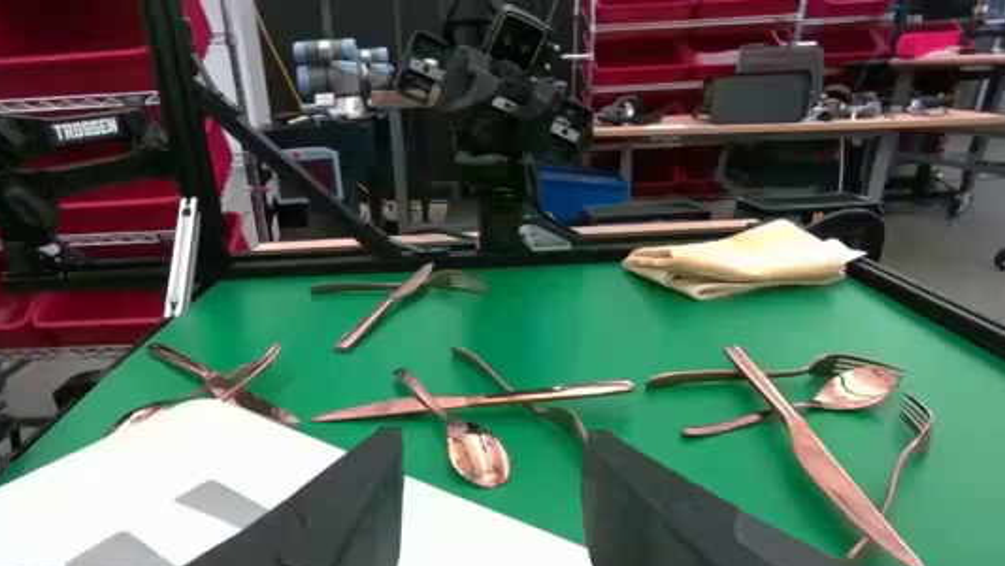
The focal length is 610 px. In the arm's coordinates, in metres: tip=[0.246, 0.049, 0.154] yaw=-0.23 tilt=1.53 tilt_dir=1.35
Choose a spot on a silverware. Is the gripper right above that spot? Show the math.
Silverware: pixel (472, 400)
Going straight down, the gripper lands: below the picture
Offset right in the picture ≈ -0.001 m
Offset up in the picture ≈ 0.297 m
Picture right, in the arm's axes = (cos(yaw), sin(yaw)) = (cos(-0.23), sin(-0.23)) = (0.974, -0.228)
Picture up, in the arm's axes = (-sin(yaw), cos(yaw)) = (0.228, 0.974)
Move = offset right * picture right + offset up * picture up = -0.001 * (0.974, -0.228) + 0.297 * (0.228, 0.974) = (0.067, 0.290) m
New position = tip + move = (0.246, 0.049) + (0.067, 0.290) = (0.313, 0.339) m
Distance to move = sqrt(0.067^2 + 0.290^2) = 0.298 m
Lined up (within 0.02 m)? 0.298 >= 0.02, so no
